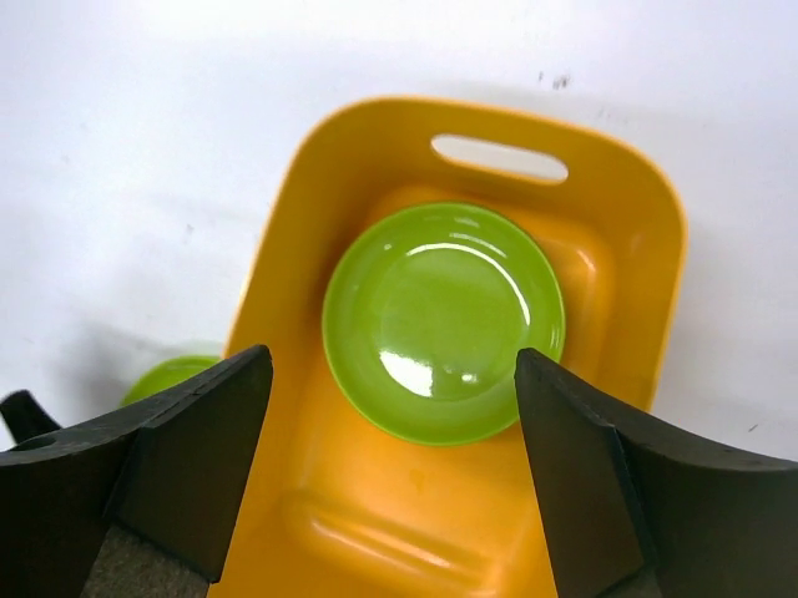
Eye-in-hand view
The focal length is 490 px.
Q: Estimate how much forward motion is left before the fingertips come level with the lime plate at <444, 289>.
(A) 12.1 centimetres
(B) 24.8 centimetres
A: A
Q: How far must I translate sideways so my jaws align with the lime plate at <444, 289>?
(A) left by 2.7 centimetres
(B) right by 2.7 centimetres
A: B
